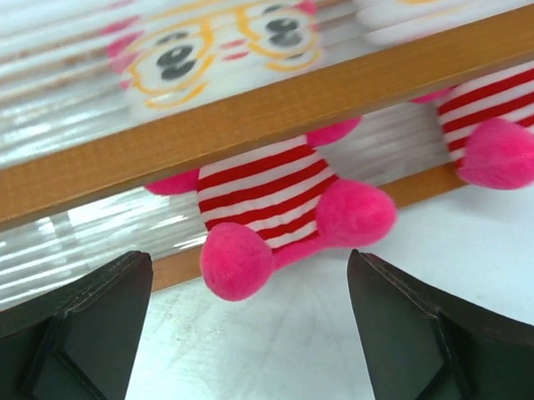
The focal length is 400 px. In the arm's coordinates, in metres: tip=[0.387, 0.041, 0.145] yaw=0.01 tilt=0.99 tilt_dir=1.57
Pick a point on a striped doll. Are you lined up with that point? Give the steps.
Striped doll: at (275, 206)
Where the gripper would land if lowered straight down: (242, 254)
Error right in the picture ≈ 0.017 m
Error up in the picture ≈ 0.026 m
Picture right, in the arm's axes = (cos(yaw), sin(yaw)) = (cos(0.01), sin(0.01)) = (1.000, 0.010)
Picture up, in the arm's axes = (-sin(yaw), cos(yaw)) = (-0.010, 1.000)
Move = error right × picture right + error up × picture up = 0.017 × (1.000, 0.010) + 0.026 × (-0.010, 1.000) = (0.017, 0.026) m
New position = tip + move = (0.387, 0.041) + (0.017, 0.026) = (0.404, 0.067) m
Distance to move = √(0.017² + 0.026²) = 0.031 m
Lined up (within 0.02 m)? 0.031 ≥ 0.02, so no
